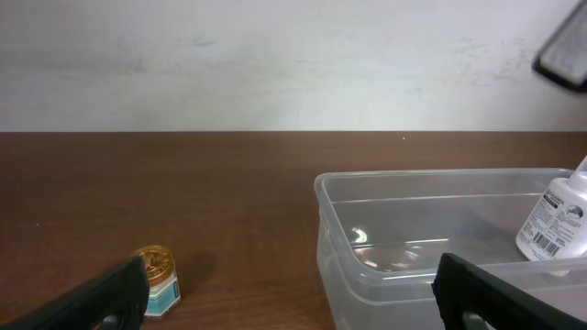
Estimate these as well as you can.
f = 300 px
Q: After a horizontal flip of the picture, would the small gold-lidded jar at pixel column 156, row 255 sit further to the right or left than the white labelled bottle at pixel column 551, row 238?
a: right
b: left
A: a: right
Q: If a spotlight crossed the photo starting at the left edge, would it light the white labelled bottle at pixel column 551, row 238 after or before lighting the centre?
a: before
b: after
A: b: after
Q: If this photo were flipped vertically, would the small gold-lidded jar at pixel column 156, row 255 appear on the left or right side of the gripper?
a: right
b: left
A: b: left
